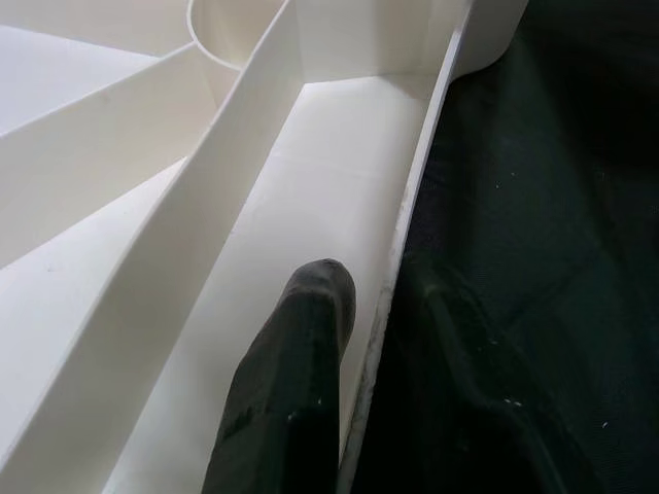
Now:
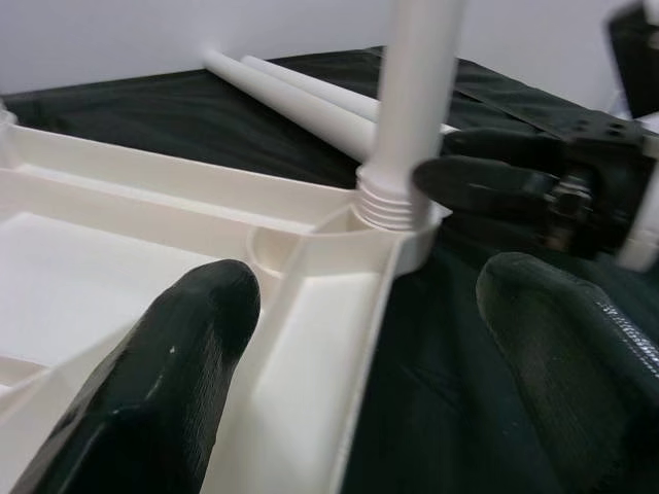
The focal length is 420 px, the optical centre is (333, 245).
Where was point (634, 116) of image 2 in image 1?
out of view
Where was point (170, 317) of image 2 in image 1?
on the gripper
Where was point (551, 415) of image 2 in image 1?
on the gripper
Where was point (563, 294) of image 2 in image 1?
on the gripper
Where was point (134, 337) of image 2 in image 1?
on the gripper
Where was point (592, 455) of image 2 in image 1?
on the gripper
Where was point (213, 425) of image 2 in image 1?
on the gripper
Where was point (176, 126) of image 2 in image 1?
out of view
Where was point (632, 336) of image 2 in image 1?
on the gripper
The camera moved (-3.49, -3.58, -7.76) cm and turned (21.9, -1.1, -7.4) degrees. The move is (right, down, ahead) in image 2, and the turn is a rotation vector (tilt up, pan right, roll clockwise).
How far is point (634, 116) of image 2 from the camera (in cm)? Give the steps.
Same point in image 1: out of view, so can't triangulate
Depth by eye ≈ 18.2 cm
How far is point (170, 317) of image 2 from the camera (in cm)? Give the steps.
Same point in image 1: it moves with the camera, so can't triangulate
Depth by eye ≈ 6.7 cm
